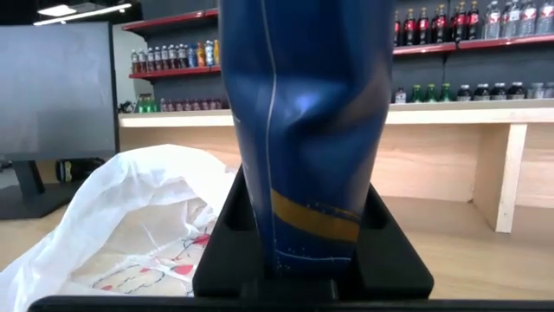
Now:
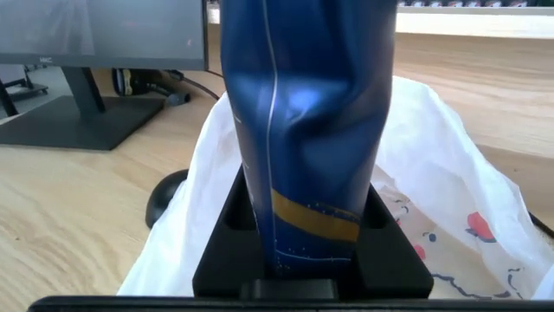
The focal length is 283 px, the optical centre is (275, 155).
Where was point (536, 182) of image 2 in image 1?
hidden
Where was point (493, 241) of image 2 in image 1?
hidden
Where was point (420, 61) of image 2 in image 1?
hidden
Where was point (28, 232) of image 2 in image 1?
out of view
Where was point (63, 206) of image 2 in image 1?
out of view
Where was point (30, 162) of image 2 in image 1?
out of view
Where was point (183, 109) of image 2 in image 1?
hidden
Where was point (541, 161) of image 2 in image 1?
hidden
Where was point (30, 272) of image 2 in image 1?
out of view
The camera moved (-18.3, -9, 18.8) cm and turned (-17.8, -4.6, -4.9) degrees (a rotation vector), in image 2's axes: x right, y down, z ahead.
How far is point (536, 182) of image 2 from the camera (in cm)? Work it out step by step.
Match in image 1: hidden, so can't triangulate
Depth: about 33.9 cm
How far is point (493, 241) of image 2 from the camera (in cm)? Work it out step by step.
Match in image 1: hidden, so can't triangulate
Depth: about 21.0 cm
